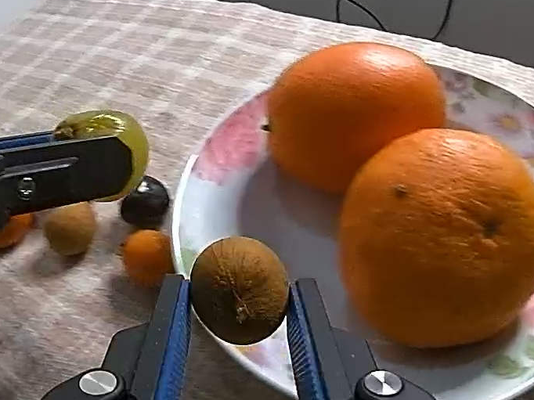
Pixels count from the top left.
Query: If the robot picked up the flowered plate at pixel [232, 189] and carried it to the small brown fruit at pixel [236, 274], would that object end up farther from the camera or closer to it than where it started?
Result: closer
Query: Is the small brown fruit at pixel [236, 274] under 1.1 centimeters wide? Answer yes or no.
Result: No.
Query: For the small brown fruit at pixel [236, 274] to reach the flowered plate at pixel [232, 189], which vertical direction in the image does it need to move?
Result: up
